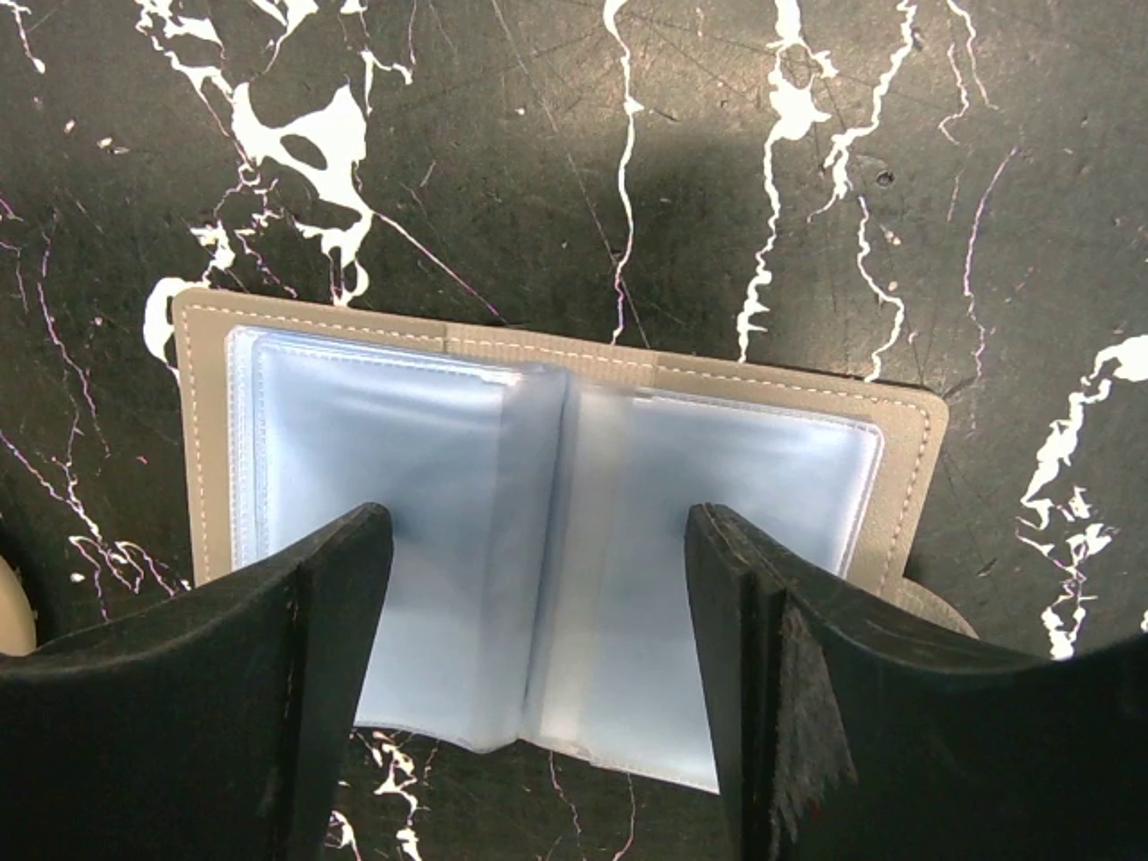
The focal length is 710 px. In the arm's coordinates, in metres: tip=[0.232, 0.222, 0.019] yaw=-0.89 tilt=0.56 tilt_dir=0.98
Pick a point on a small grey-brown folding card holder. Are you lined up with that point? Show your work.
Small grey-brown folding card holder: pixel (540, 465)
Where the gripper would land: (544, 500)
Error right in the image ≈ -0.001 m
Error up in the image ≈ 0.008 m
Image right, in the arm's axes = (cos(yaw), sin(yaw)) = (cos(-0.89), sin(-0.89)) = (0.629, -0.777)
Image up, in the arm's axes = (-sin(yaw), cos(yaw)) = (0.777, 0.629)
Move = error right × image right + error up × image up = -0.001 × (0.629, -0.777) + 0.008 × (0.777, 0.629) = (0.006, 0.006) m
Goal = tip + move = (0.232, 0.222) + (0.006, 0.006) = (0.238, 0.228) m
Length of the move = √(0.006² + 0.006²) = 0.008 m
Lined up (within 0.02 m)? 0.008 < 0.02, so yes
